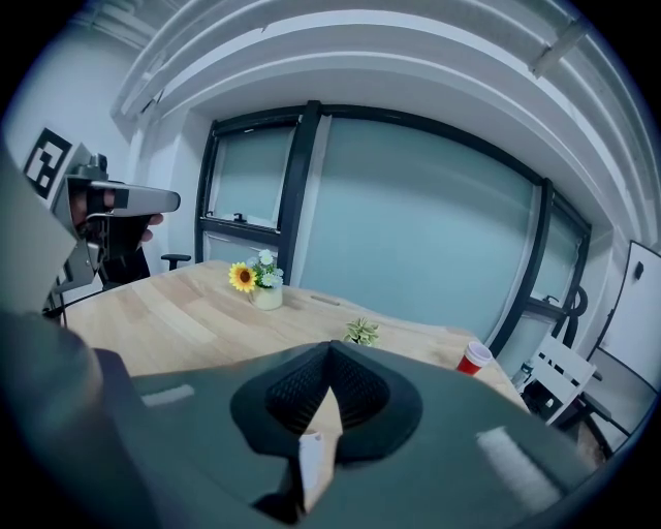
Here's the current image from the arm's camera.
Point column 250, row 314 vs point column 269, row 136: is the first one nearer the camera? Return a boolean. True
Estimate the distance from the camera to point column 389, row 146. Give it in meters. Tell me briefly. 0.73 m or so.
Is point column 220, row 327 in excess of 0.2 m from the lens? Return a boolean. True
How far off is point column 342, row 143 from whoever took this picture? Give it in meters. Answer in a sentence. Point column 342, row 143 sits about 0.79 m away.
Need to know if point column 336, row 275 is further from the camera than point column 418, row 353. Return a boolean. True
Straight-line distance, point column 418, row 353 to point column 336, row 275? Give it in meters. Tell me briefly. Just about 0.66 m.
